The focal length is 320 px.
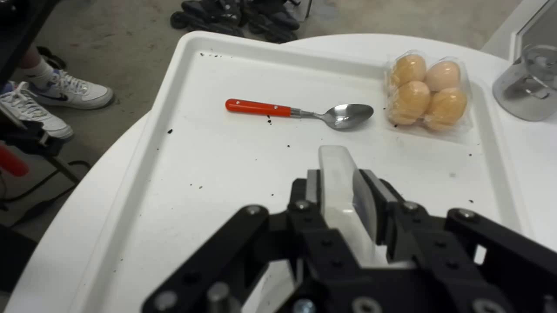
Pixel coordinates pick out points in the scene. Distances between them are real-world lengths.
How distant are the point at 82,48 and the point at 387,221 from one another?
1.578 meters

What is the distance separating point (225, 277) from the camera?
0.090m

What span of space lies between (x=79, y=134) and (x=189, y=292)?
128.3 cm

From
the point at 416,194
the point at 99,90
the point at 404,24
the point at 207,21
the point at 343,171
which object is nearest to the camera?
the point at 343,171

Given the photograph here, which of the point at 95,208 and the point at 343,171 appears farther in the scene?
the point at 95,208

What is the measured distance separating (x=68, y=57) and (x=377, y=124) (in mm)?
1383

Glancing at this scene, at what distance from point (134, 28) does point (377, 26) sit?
4.062ft

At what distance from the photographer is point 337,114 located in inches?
17.05

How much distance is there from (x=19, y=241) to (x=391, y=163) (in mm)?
529

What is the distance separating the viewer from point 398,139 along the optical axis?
430 millimetres

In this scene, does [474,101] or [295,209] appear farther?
[474,101]

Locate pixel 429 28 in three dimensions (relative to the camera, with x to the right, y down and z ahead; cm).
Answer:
(84.7, -72.1, 178.7)

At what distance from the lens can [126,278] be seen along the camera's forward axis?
0.310m

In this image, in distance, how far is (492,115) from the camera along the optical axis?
1.419 ft

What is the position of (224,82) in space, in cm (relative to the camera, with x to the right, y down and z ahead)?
(-7.5, -10.4, 44.8)

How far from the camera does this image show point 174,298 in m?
0.080

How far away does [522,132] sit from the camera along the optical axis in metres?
0.462

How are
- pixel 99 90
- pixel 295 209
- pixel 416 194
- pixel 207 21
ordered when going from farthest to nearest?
pixel 207 21 > pixel 99 90 > pixel 416 194 > pixel 295 209

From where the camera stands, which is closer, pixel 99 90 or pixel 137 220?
pixel 137 220

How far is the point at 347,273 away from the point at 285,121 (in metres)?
0.351

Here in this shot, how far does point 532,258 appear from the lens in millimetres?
100

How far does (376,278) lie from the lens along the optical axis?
9.1cm

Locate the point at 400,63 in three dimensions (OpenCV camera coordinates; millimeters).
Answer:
(163, -124, 422)
